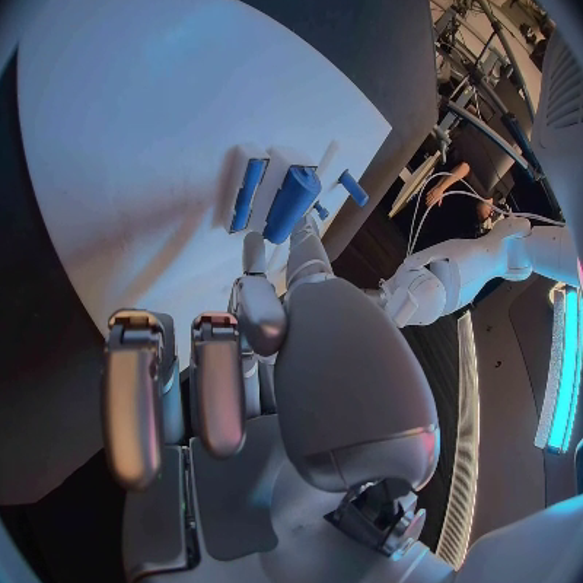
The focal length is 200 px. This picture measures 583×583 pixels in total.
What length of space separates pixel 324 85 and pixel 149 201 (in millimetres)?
138

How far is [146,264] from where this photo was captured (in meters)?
0.115

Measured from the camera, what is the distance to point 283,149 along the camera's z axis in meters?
0.139

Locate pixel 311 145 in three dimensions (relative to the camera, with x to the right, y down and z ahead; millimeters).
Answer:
(18, -107, 161)

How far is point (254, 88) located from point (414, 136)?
49.3 centimetres

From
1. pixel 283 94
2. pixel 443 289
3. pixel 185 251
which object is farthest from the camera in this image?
pixel 443 289

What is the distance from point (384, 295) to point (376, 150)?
21.0 centimetres

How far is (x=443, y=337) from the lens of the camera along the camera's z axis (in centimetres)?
188.9

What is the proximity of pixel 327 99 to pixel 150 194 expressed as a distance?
14.2 cm

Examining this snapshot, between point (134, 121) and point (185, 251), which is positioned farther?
point (185, 251)

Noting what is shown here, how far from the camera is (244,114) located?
9.7 centimetres

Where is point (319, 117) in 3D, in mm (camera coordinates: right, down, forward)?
(24, -118, 141)

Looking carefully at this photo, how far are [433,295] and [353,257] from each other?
1322 mm

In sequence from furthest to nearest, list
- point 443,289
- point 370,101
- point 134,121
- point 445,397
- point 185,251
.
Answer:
point 445,397, point 443,289, point 370,101, point 185,251, point 134,121

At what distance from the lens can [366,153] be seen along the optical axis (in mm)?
257

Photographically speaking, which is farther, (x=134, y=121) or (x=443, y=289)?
(x=443, y=289)

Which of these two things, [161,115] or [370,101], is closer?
[161,115]

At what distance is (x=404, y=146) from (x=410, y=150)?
0.107 m

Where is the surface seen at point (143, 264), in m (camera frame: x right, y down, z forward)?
(-0.102, -0.016, 0.113)

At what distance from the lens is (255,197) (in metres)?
0.143

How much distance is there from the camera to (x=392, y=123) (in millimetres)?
248

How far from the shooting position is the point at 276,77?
9.2cm

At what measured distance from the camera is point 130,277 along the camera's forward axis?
0.358ft
